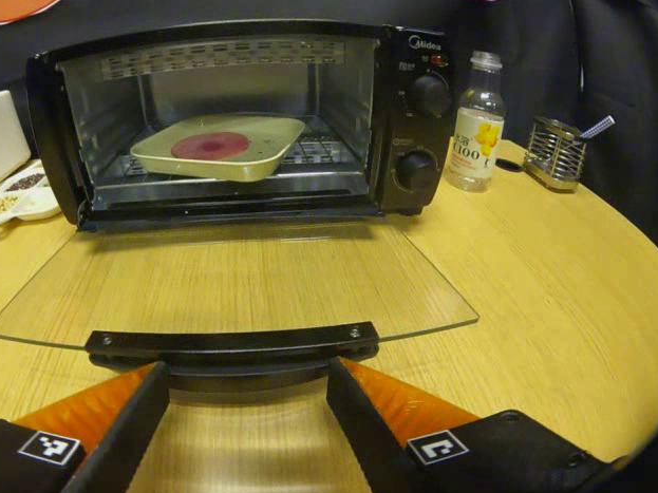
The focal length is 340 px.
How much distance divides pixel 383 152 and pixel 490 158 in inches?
7.06

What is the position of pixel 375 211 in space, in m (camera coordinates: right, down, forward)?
(0.041, -0.033, 0.288)

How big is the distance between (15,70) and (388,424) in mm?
760

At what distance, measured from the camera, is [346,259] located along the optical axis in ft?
0.87

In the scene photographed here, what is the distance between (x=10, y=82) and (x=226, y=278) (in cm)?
63.2

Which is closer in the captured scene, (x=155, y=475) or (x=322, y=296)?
(x=155, y=475)

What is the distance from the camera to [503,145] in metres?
0.57

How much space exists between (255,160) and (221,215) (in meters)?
0.06

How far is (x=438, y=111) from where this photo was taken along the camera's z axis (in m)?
0.23

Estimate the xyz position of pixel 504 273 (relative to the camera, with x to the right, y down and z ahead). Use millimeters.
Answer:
(152, 28, 261)

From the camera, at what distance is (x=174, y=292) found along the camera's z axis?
0.713 ft

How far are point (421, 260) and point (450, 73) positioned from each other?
0.17 m

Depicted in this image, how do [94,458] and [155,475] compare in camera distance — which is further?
[155,475]

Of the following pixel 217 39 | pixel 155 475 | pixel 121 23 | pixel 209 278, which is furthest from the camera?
pixel 121 23

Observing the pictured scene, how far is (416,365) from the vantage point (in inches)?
7.34

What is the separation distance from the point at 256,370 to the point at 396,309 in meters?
0.11

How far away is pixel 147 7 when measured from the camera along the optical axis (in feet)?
1.20

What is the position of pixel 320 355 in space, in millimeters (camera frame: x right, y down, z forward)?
(-2, 59, 154)

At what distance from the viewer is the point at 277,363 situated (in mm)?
149

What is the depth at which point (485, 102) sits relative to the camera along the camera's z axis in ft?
1.03

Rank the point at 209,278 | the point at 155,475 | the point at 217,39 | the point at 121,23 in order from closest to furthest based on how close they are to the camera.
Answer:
the point at 155,475 → the point at 217,39 → the point at 209,278 → the point at 121,23

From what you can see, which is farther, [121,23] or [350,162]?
[121,23]

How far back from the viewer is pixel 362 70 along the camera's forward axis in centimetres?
23.5
